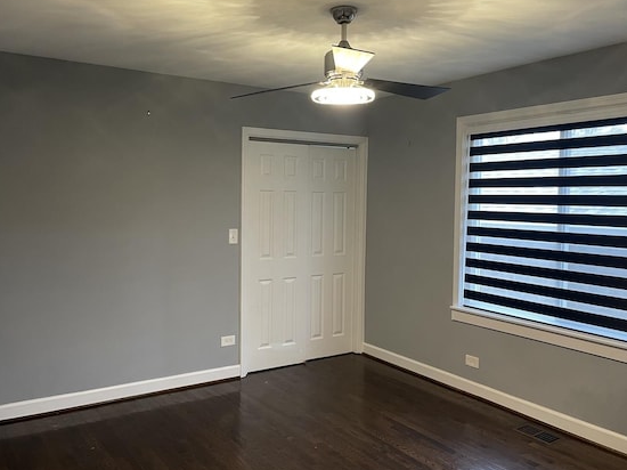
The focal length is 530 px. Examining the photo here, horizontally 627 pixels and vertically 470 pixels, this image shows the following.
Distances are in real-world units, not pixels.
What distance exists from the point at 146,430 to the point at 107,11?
2569mm

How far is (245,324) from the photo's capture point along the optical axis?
4.62 meters

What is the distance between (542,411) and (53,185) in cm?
373

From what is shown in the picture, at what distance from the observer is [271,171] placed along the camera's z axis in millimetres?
4747

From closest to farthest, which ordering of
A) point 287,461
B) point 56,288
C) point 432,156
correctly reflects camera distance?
point 287,461, point 56,288, point 432,156

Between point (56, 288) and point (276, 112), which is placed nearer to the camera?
point (56, 288)

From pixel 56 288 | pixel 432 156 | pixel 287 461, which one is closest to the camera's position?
pixel 287 461

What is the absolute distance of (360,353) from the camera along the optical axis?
533 centimetres

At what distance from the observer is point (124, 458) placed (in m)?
3.17

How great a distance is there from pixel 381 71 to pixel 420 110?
831 millimetres

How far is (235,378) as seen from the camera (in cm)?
456

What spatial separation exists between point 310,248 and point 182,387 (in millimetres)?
1671

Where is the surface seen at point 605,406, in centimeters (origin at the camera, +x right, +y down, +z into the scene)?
(182, 107, 339)

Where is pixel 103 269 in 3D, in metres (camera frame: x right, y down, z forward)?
(-1.55, 0.26, 3.93)

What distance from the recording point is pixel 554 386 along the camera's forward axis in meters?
3.66

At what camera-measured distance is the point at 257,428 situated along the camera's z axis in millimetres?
3602

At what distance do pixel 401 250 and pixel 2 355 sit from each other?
3223 millimetres

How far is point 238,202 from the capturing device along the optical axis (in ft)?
14.8

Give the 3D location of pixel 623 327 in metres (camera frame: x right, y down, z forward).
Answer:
(1.90, 0.57, 3.33)

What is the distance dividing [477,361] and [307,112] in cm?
256

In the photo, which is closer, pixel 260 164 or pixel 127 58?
pixel 127 58

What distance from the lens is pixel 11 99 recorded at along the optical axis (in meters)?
3.53

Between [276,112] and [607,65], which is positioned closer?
[607,65]
